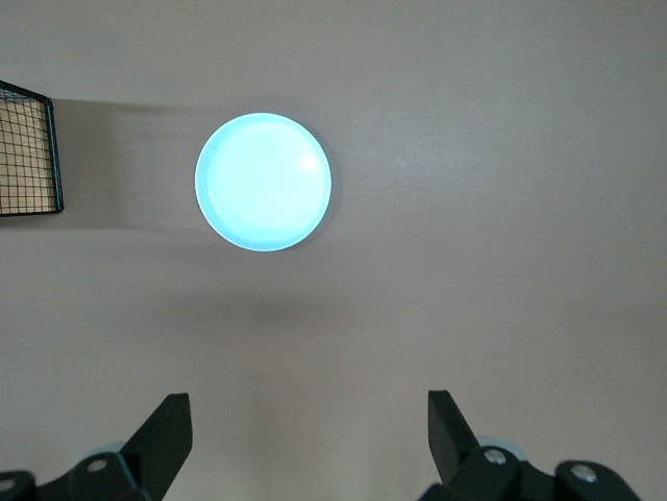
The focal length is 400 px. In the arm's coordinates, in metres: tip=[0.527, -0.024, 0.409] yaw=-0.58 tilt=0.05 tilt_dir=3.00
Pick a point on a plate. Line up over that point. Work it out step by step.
Plate: at (263, 174)
Spot straight below the gripper: (338, 254)
Error right in the image ≈ -0.104 m
Error up in the image ≈ 0.113 m
Image right, in the arm's axes = (cos(yaw), sin(yaw)) = (cos(-0.58), sin(-0.58)) = (0.836, -0.548)
Image up, in the arm's axes = (-sin(yaw), cos(yaw)) = (0.548, 0.836)
Move = error right × image right + error up × image up = -0.104 × (0.836, -0.548) + 0.113 × (0.548, 0.836) = (-0.025, 0.151) m
New position = tip + move = (0.527, -0.024) + (-0.025, 0.151) = (0.502, 0.127) m
Distance to move = √((-0.025)² + 0.151²) = 0.153 m
Lined up before the move (within 0.02 m)? 0.153 ≥ 0.02, so no
